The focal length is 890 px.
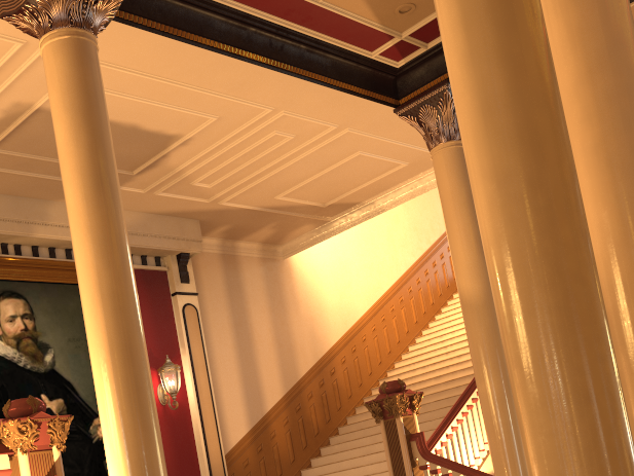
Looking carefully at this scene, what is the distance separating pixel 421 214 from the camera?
17880mm

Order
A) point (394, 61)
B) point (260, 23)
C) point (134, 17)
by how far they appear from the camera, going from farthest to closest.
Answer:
1. point (394, 61)
2. point (260, 23)
3. point (134, 17)

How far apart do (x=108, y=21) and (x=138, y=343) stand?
224cm

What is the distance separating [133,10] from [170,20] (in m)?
0.35

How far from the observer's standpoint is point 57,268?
11095mm

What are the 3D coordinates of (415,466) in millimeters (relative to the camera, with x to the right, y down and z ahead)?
(1065, 2357, 9092)

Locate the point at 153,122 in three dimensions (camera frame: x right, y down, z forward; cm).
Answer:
(-170, -114, 961)

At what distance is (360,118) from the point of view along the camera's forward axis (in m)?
10.5

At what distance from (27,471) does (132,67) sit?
156 inches

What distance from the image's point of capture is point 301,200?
12.7 m

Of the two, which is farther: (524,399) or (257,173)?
(257,173)

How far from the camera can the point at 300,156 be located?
11.2 metres

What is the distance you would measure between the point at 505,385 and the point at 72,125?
4.71m

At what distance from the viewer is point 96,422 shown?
10.7 m

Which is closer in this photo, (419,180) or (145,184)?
(145,184)

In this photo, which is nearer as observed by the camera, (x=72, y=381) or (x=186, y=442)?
(x=72, y=381)

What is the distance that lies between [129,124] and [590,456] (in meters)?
7.59

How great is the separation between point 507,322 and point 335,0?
5443 millimetres

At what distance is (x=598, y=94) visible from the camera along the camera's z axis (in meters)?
3.74

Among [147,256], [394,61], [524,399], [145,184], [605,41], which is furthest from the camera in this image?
[147,256]

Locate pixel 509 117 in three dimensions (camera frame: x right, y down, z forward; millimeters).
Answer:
(620, -380, 3058)

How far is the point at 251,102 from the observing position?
31.5 ft

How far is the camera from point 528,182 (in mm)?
2987
